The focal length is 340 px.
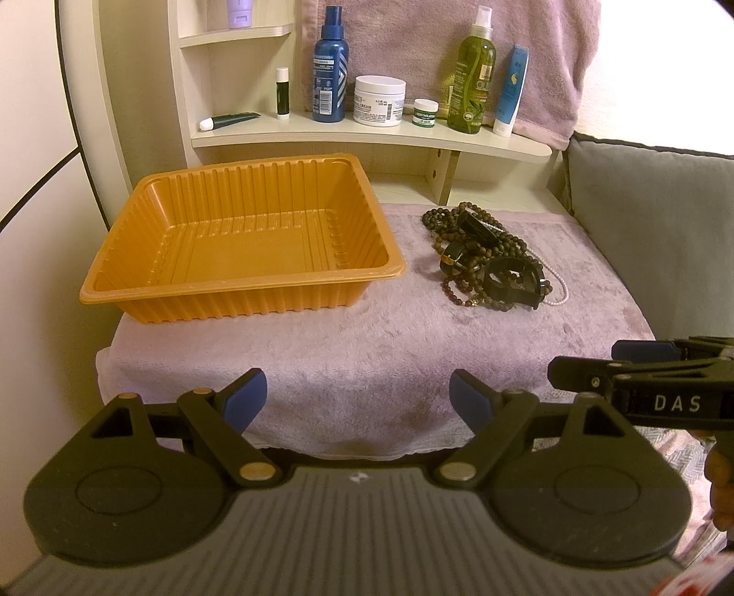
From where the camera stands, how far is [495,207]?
1.571ft

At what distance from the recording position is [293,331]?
30.6cm

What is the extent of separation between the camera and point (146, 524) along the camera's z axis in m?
0.038

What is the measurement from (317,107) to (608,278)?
18.22 inches

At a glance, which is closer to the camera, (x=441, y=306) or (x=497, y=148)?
(x=441, y=306)

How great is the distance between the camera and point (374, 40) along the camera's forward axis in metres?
0.340

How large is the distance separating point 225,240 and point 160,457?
1.156ft

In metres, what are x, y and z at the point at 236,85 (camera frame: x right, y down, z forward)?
(-0.171, -0.282, 0.385)

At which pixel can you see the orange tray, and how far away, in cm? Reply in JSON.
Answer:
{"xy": [248, 243], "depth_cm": 37.5}

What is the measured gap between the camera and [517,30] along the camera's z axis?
32.4 centimetres

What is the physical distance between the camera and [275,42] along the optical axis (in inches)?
13.63

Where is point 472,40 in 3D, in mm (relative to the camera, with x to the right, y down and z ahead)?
(138, -313, 324)

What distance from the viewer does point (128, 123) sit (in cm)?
38.7

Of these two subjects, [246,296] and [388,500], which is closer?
[388,500]

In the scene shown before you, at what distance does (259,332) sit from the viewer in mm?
302

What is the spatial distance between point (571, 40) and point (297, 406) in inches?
23.17

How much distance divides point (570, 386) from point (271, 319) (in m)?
0.253
